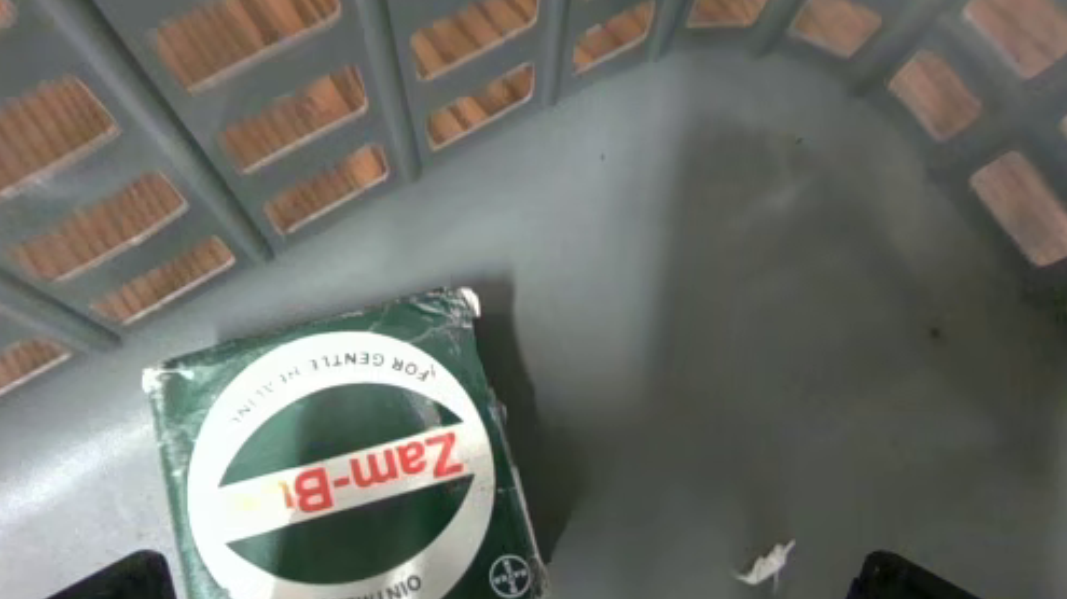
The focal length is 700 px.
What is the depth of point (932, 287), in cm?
16.9
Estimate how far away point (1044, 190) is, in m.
0.15
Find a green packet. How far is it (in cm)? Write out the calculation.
Position in the image: (356, 541)
Edge pixels: (175, 532), (507, 449)
Span in pixels = sqrt((507 - 175)^2 + (532 - 449)^2) = 342 px
Real span ≈ 6.2 cm
Depth = focal length * real span / span in pixels = 700 * 6.2 / 342 = 12.7 cm
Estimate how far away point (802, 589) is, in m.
0.15
